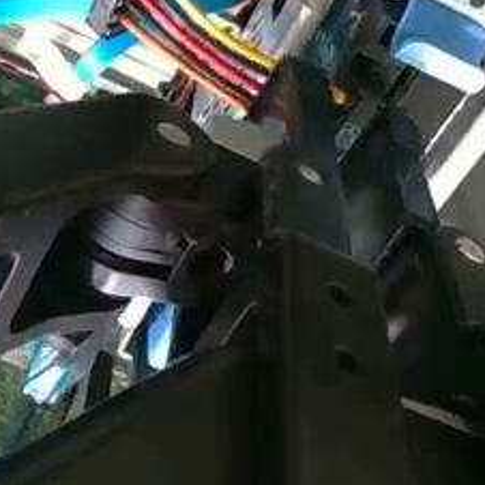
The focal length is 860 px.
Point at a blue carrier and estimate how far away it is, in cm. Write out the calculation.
Location: (445, 33)
Opposite edges: (399, 22), (484, 63)
Size in the image = √((484 - 399)² + (63 - 22)²) = 94 px
Actual size ≈ 1.6 cm
Distance from the camera = focal length · actual size / size in the image = 860 · 1.6 / 94 = 14.6 cm
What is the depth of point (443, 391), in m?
0.106
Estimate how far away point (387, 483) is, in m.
0.070
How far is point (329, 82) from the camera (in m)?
0.153
